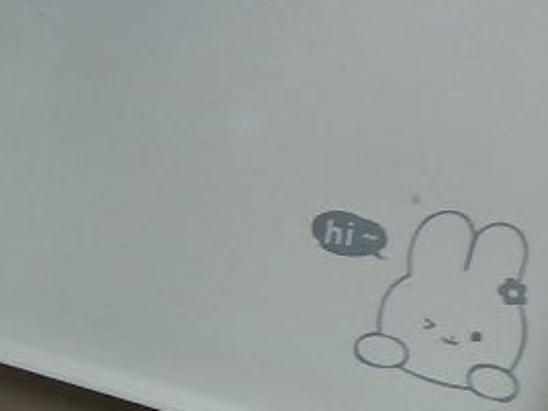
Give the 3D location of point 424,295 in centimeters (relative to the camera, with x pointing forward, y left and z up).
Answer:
(33.7, -5.4, -3.2)

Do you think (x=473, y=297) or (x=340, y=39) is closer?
(x=473, y=297)

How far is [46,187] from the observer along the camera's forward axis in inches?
14.40

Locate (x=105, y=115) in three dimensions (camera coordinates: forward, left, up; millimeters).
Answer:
(370, 63, 34)

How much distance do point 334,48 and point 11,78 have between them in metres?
0.124

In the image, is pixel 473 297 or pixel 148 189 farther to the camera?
pixel 148 189

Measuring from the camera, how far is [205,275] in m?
0.349

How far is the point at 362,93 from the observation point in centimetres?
36.0

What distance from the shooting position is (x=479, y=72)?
14.04 inches

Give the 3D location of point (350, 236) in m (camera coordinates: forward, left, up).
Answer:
(0.346, -0.028, -0.011)

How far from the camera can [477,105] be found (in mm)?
353

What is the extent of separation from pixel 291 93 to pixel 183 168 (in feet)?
0.164

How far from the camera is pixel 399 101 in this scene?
358 millimetres

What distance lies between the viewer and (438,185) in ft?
1.139

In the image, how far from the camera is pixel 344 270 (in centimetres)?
34.3

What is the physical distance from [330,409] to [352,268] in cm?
5.2

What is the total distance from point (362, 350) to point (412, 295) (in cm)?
2.7

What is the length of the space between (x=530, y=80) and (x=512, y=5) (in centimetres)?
3.1

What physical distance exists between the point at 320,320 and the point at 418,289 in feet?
0.122

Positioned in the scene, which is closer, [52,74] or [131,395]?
[131,395]

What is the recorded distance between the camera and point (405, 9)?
367 mm
